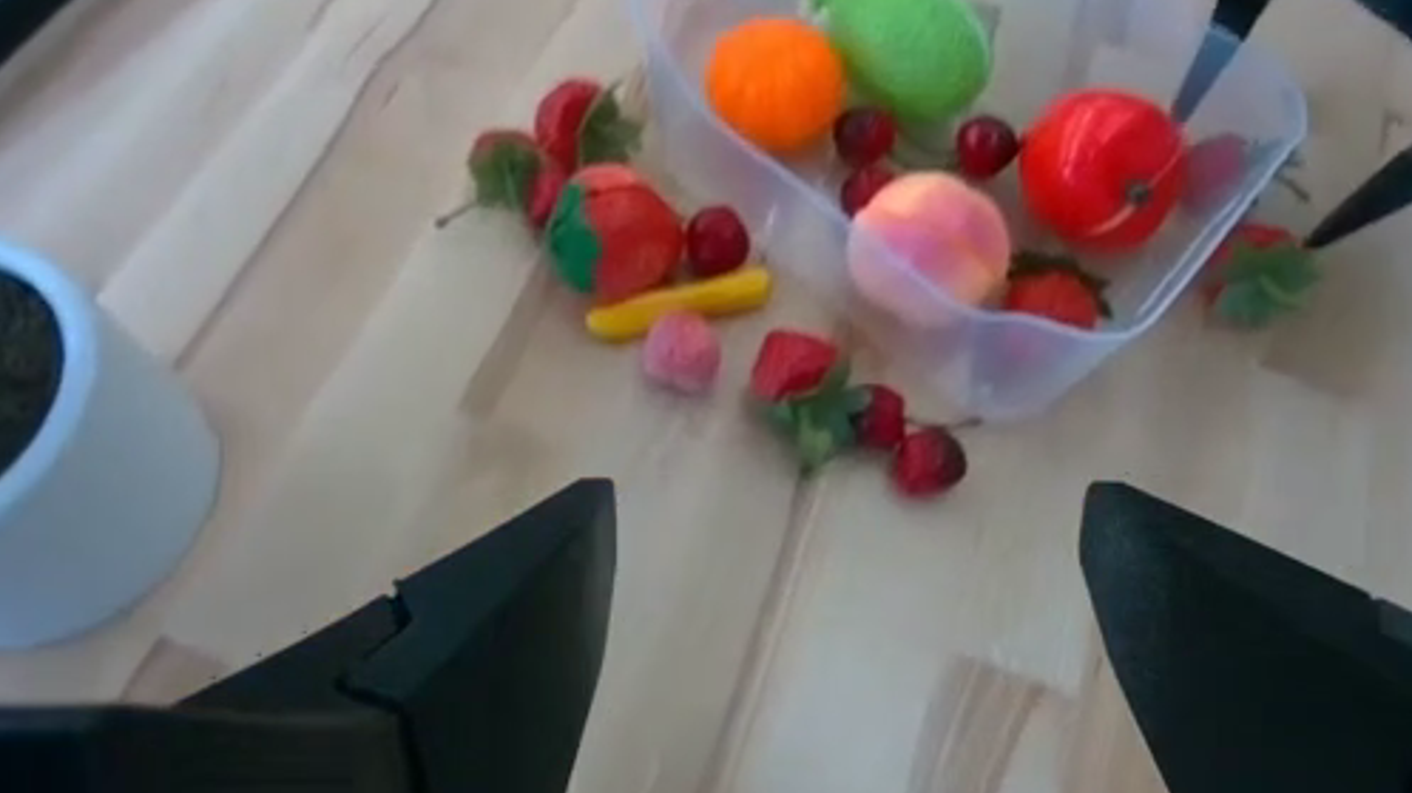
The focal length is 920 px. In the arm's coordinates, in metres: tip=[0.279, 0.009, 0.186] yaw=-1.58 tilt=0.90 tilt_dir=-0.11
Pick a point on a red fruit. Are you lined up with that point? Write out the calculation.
Red fruit: at (927, 467)
Where the gripper would land if lowered straight down: (729, 754)
Offset right in the picture ≈ 0.060 m
Offset up in the picture ≈ 0.085 m
Picture right, in the arm's axes = (cos(yaw), sin(yaw)) = (cos(-1.58), sin(-1.58)) = (-0.009, -1.000)
Picture up, in the arm's axes = (-sin(yaw), cos(yaw)) = (1.000, -0.009)
Move = offset right × picture right + offset up × picture up = 0.060 × (-0.009, -1.000) + 0.085 × (1.000, -0.009) = (0.084, -0.061) m
Goal = tip + move = (0.279, 0.009) + (0.084, -0.061) = (0.363, -0.052) m
Length of the move = √(0.084² + (-0.061)²) = 0.104 m
Lined up (within 0.02 m)? 0.104 ≥ 0.02, so no
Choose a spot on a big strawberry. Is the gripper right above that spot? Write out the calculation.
Big strawberry: at (612, 225)
Where the gripper would land if lowered straight down: (729, 754)
Offset right in the picture ≈ -0.045 m
Offset up in the picture ≈ 0.154 m
Picture right, in the arm's axes = (cos(yaw), sin(yaw)) = (cos(-1.58), sin(-1.58)) = (-0.009, -1.000)
Picture up, in the arm's axes = (-sin(yaw), cos(yaw)) = (1.000, -0.009)
Move = offset right × picture right + offset up × picture up = -0.045 × (-0.009, -1.000) + 0.154 × (1.000, -0.009) = (0.154, 0.044) m
Goal = tip + move = (0.279, 0.009) + (0.154, 0.044) = (0.433, 0.053) m
Length of the move = √(0.154² + 0.044²) = 0.160 m
Lined up (within 0.02 m)? 0.160 ≥ 0.02, so no
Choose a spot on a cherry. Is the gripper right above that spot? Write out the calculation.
Cherry: at (865, 123)
Where the gripper would land if lowered straight down: (729, 754)
Offset right in the picture ≈ 0.044 m
Offset up in the picture ≈ 0.217 m
Picture right, in the arm's axes = (cos(yaw), sin(yaw)) = (cos(-1.58), sin(-1.58)) = (-0.009, -1.000)
Picture up, in the arm's axes = (-sin(yaw), cos(yaw)) = (1.000, -0.009)
Move = offset right × picture right + offset up × picture up = 0.044 × (-0.009, -1.000) + 0.217 × (1.000, -0.009) = (0.217, -0.046) m
Goal = tip + move = (0.279, 0.009) + (0.217, -0.046) = (0.496, -0.037) m
Length of the move = √(0.217² + (-0.046)²) = 0.222 m
Lined up (within 0.02 m)? 0.222 ≥ 0.02, so no
